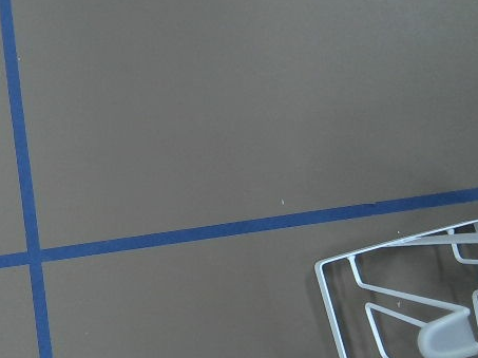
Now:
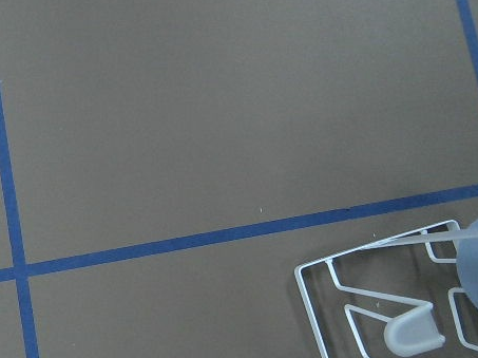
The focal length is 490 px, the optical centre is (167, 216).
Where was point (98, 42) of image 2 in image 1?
[120, 22]
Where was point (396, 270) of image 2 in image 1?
[419, 269]
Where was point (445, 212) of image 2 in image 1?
[473, 211]
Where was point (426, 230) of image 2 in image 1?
[453, 230]
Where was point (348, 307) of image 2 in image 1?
[369, 306]
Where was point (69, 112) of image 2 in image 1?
[88, 94]
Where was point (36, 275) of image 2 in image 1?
[50, 260]
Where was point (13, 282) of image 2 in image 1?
[26, 267]
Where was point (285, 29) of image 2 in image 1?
[315, 14]
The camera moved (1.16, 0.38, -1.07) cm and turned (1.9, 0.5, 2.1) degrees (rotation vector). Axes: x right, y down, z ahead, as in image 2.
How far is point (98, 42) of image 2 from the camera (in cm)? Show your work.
Match in image 1: (120, 22)
Lens distortion: small
With the camera's turn undone = (120, 22) rotated by (-1.9, -0.5, -2.1) degrees = (110, 42)
Shift in x = 110 - 98 = 12 px
Pixels from centre = 110 - 167 = -57 px
Depth = (focal length · move right - pixels from centre · move ahead) / shift = (490 · 1.16 - (-57) · (-1.07)) / 12 = (568.4 - 60.99) / 12 = 507.41 / 12 = 42.3 cm
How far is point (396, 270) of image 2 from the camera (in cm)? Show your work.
Match in image 1: (419, 269)
Lens distortion: small
With the camera's turn undone = (419, 269) rotated by (-1.9, -0.5, -2.1) degrees = (417, 276)
Shift in x = 417 - 396 = 21 px
Pixels from centre = 417 - 167 = 250 px
Depth = (focal length · move right - pixels from centre · move ahead) / shift = (490 · 1.16 - 250 · (-1.07)) / 21 = (568.4 - (-267.5)) / 21 = 835.9 / 21 = 39.8 cm
